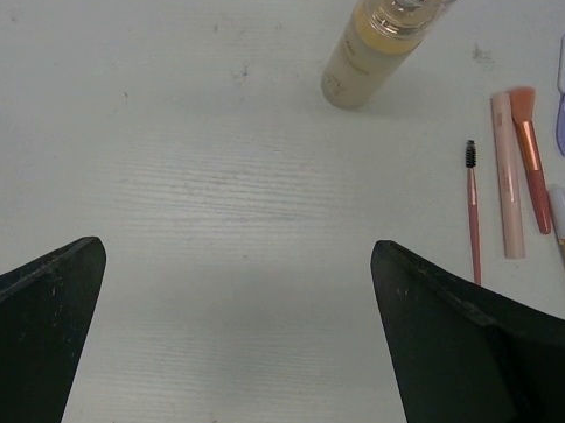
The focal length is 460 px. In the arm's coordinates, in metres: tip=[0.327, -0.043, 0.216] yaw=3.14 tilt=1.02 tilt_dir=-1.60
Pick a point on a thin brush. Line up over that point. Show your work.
Thin brush: pixel (471, 156)
Where the gripper would land: (236, 254)
Offset right in the picture: about 0.183 m
Offset up in the picture: about 0.076 m
Picture right, in the arm's axes = (cos(yaw), sin(yaw)) = (cos(3.14), sin(3.14)) = (-1.000, 0.002)
Picture up, in the arm's axes = (-sin(yaw), cos(yaw)) = (-0.002, -1.000)
Move = offset right * picture right + offset up * picture up = 0.183 * (-1.000, 0.002) + 0.076 * (-0.002, -1.000) = (-0.183, -0.076) m
Goal = tip + move = (0.327, -0.043) + (-0.183, -0.076) = (0.144, -0.119) m
Length of the move = sqrt((-0.183)^2 + (-0.076)^2) = 0.198 m
Lined up before moving (within 0.02 m)? 0.198 >= 0.02, so no
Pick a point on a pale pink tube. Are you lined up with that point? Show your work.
Pale pink tube: pixel (507, 156)
Where the gripper would land: (236, 254)
Offset right in the picture: about 0.209 m
Offset up in the picture: about 0.075 m
Picture right, in the arm's axes = (cos(yaw), sin(yaw)) = (cos(3.14), sin(3.14)) = (-1.000, 0.002)
Picture up, in the arm's axes = (-sin(yaw), cos(yaw)) = (-0.002, -1.000)
Move = offset right * picture right + offset up * picture up = 0.209 * (-1.000, 0.002) + 0.075 * (-0.002, -1.000) = (-0.209, -0.075) m
Goal = tip + move = (0.327, -0.043) + (-0.209, -0.075) = (0.118, -0.118) m
Length of the move = sqrt((-0.209)^2 + (-0.075)^2) = 0.222 m
Lined up (within 0.02 m)? 0.222 >= 0.02, so no
